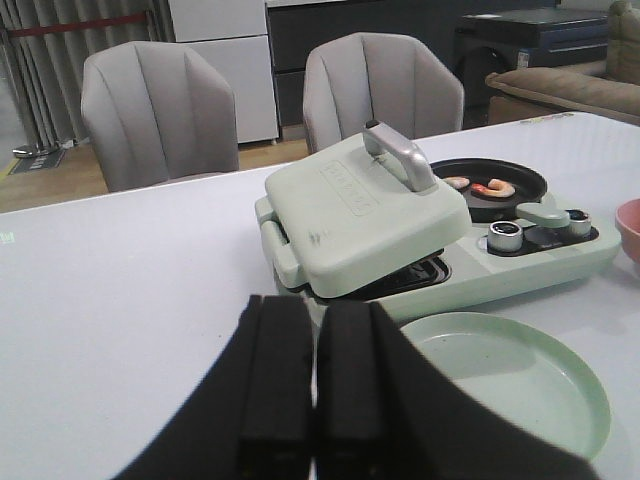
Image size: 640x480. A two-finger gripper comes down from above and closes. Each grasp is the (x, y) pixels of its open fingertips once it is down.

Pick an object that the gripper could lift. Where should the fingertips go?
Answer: [[514, 217], [568, 250]]

